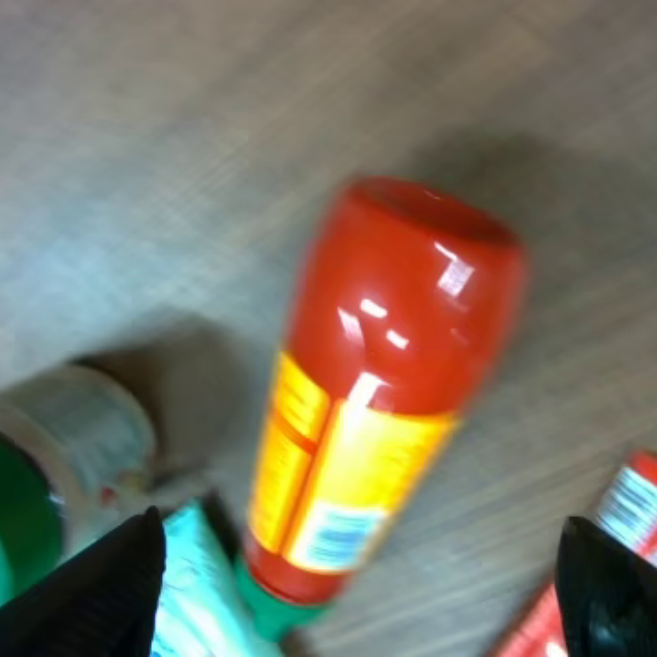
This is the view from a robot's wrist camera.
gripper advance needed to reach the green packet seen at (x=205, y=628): 10 cm.
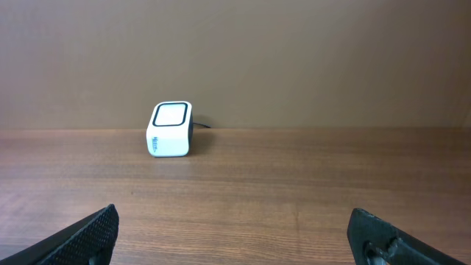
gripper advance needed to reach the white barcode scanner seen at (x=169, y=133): 38 cm.
